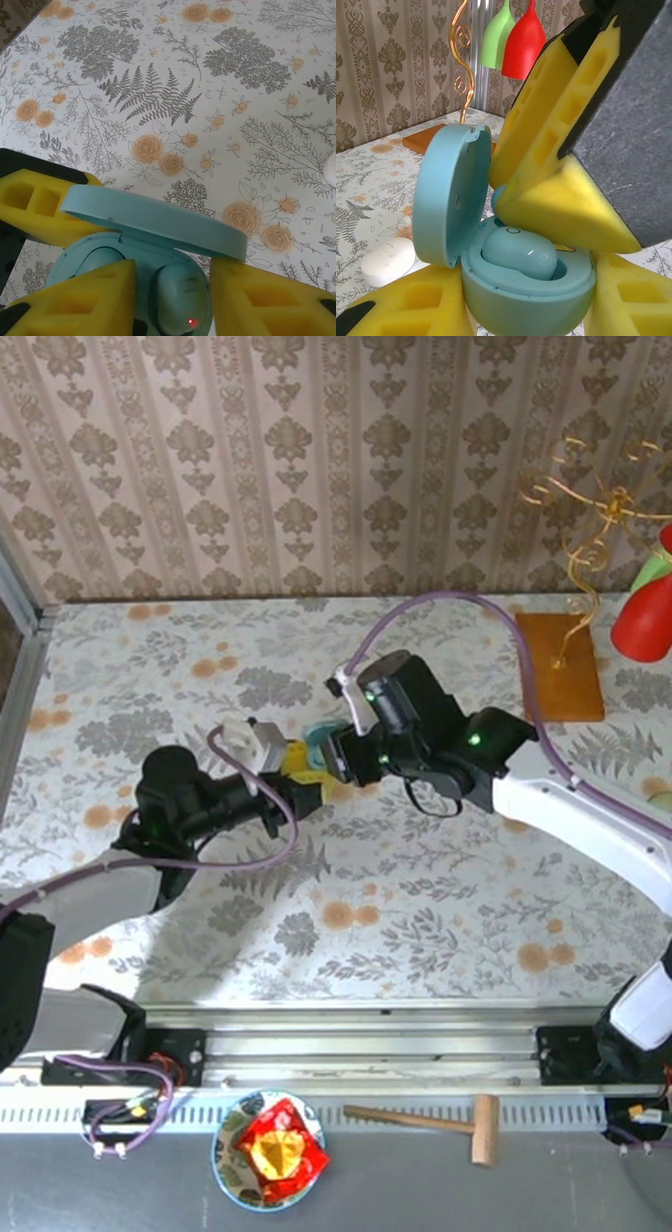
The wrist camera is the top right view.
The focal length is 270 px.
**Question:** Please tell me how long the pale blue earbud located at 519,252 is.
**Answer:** About 2.0 cm

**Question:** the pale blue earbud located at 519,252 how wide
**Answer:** About 1.1 cm

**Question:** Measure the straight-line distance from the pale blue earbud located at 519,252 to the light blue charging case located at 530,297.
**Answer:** About 1.2 cm

